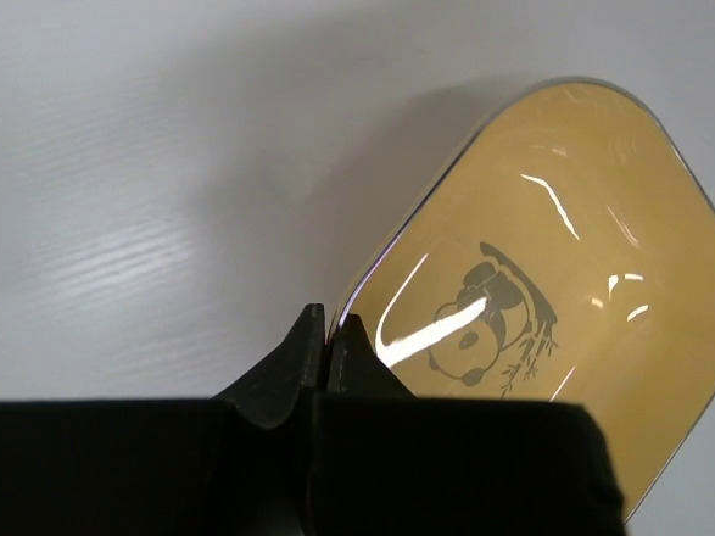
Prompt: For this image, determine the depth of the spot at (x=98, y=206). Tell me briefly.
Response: Relative to the camera, the spot at (x=98, y=206) sits at a depth of 20.1 centimeters.

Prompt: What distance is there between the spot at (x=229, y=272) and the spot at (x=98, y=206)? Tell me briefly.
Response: The spot at (x=229, y=272) and the spot at (x=98, y=206) sit about 6.2 centimeters from each other.

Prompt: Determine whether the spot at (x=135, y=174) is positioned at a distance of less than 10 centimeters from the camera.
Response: No

